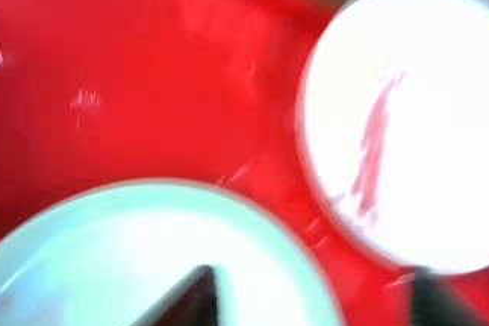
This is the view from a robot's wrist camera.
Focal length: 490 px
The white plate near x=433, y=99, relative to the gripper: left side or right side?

right

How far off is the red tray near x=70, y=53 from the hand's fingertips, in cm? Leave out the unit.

22.8

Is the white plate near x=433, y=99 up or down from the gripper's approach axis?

down

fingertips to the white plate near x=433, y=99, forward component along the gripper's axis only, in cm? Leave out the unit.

22.9

